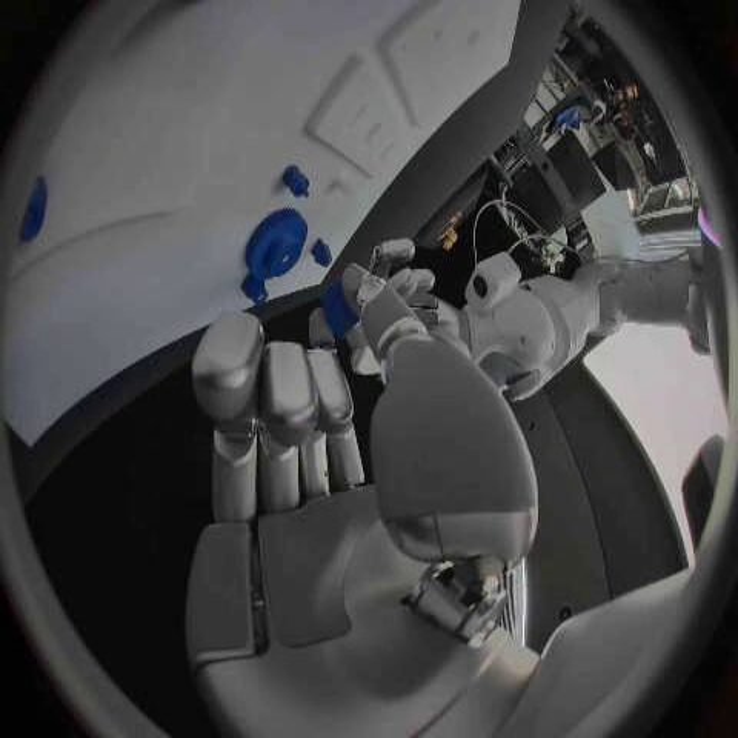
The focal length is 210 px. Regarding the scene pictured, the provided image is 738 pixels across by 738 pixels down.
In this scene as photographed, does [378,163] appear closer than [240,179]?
No

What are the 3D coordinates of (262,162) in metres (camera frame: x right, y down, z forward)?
(-0.062, -0.102, 0.095)

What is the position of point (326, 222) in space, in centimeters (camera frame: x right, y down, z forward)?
(-4.0, -13.0, 20.6)

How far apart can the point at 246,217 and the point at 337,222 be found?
0.127 meters

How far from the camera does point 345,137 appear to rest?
118 millimetres

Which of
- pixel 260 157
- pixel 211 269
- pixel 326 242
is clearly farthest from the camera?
pixel 326 242

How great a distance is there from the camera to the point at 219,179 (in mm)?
81

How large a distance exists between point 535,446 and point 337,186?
269.3 cm

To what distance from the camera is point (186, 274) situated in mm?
109

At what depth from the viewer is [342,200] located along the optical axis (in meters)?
0.193

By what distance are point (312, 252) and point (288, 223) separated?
0.272 feet

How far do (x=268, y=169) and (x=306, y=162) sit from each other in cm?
3.2

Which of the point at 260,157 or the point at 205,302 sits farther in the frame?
the point at 205,302

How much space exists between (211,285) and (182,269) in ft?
0.118

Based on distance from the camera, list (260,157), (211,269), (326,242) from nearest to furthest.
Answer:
(260,157)
(211,269)
(326,242)

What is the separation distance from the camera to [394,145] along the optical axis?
0.162 metres

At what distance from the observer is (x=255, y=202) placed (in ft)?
0.382

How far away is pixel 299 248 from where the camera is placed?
0.557 feet

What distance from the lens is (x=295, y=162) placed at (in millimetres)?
113

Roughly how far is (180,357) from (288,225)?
6.44 inches

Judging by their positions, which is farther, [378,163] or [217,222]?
[378,163]

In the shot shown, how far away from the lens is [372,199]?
0.772 feet

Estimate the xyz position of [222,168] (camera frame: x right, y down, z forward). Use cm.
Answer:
(-7.7, -8.8, 7.8)
